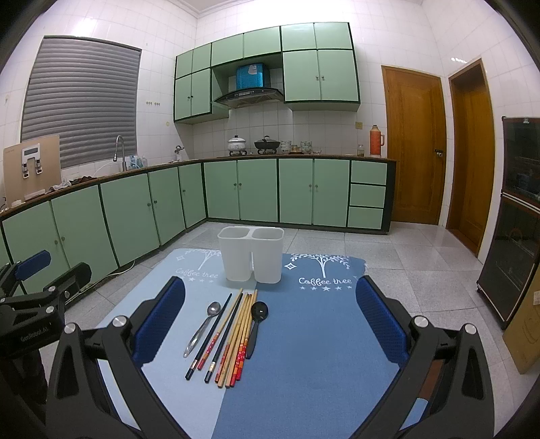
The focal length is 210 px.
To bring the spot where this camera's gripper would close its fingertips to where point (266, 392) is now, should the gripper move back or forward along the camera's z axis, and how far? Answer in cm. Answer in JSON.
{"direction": "forward", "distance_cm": 9.1}

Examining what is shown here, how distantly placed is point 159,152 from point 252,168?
1247mm

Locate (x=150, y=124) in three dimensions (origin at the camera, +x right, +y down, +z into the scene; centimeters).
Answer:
(-145.9, -116.4, 199.1)

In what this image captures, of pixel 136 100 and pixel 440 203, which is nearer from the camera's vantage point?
pixel 136 100

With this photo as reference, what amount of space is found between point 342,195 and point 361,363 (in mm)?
1854

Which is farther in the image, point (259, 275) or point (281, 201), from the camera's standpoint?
point (281, 201)

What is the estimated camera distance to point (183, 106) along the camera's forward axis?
7.369 feet

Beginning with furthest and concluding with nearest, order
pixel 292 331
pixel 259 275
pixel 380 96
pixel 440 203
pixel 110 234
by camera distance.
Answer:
1. pixel 440 203
2. pixel 380 96
3. pixel 110 234
4. pixel 259 275
5. pixel 292 331

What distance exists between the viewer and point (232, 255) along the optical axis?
18.58 inches

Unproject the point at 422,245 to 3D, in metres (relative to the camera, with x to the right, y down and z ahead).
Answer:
(1.503, 0.243, 1.650)

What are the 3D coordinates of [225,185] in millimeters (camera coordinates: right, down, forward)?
(-519, -409, 2314)

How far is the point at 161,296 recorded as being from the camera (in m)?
0.09

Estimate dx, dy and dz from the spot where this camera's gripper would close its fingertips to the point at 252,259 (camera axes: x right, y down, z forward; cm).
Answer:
(-4.3, 5.3, 35.2)

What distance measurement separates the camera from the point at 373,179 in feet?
5.91

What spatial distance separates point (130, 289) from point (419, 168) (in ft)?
10.47

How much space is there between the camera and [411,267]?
1323 mm

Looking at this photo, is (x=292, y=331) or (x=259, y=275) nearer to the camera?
(x=292, y=331)

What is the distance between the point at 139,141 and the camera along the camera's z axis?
1907 mm

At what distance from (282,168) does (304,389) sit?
6.525 ft

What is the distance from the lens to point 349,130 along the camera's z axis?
2178mm

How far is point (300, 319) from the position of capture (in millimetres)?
369

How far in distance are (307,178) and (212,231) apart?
115.7cm

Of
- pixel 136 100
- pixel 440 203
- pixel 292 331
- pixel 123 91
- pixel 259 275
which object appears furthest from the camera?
pixel 440 203

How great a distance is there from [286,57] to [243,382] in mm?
2482

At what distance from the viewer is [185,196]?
2.10 meters

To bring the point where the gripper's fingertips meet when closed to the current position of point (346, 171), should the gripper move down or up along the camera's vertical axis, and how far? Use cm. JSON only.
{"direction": "up", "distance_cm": 51.6}

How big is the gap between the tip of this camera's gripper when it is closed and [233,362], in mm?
243
